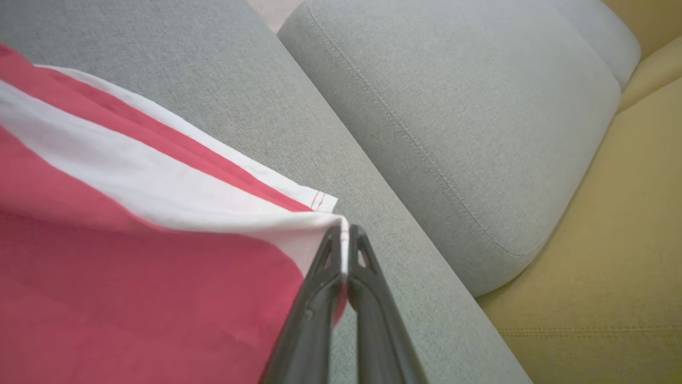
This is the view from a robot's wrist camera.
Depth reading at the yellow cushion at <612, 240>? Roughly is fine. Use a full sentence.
From the viewpoint of this photo, the yellow cushion at <612, 240> is 331 mm away.

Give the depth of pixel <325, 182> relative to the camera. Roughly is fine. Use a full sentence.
The estimated depth of pixel <325, 182> from the camera is 230 mm.

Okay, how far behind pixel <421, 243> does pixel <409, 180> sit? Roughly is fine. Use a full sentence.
The extra depth of pixel <409, 180> over pixel <421, 243> is 105 mm.

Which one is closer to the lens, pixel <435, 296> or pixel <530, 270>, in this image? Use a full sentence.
Measured from the camera, the closer of pixel <435, 296> and pixel <530, 270> is pixel <435, 296>.

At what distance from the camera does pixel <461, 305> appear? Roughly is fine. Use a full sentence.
Pixel <461, 305> has a depth from the camera of 247 mm.

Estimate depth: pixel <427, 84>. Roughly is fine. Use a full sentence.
From the viewpoint of this photo, pixel <427, 84> is 382 mm away.

